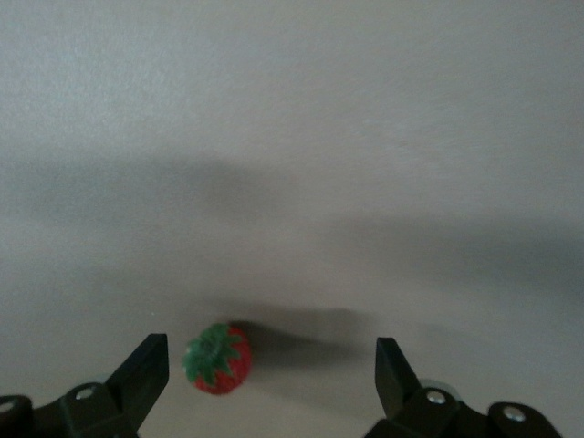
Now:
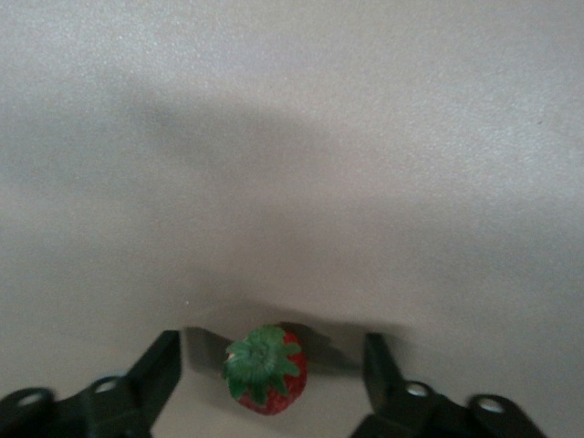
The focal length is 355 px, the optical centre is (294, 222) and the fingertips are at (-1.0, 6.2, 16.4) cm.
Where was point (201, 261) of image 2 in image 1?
[164, 277]
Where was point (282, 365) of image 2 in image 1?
[226, 352]
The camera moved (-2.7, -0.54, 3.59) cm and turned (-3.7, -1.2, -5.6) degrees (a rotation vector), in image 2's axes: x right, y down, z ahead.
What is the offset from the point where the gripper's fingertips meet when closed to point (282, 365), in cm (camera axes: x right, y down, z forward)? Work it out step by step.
Same point in image 1: (226, 352)
Lens distortion: small
With the camera's turn undone = (226, 352) rotated by (3.7, 1.2, 5.6) degrees = (224, 319)
Parallax in x = 224 - 282 = -58 px
Pixels from centre = 224 - 294 = -70 px
Depth = (focal length · move right - pixels from centre · move ahead) / parallax = (355 · (-2.7) - (-70) · 3.59) / (-58) = (-958.5 - (-251.3)) / (-58) = -707.2 / (-58) = 12.2 cm
Right of the camera = (x - centre x) · depth / focal length = (282 - 294) · 12.2 / 355 = -0.4 cm
Down from the camera = (y - centre y) · depth / focal length = (365 - 222) · 12.2 / 355 = 4.9 cm
Offset = (right, down, depth) - fingertips = (-0.4, 4.9, 12.2) - (-1.0, 6.2, 16.4) = (0.6, -1.3, -4.2) cm
Between the fingers? maybe
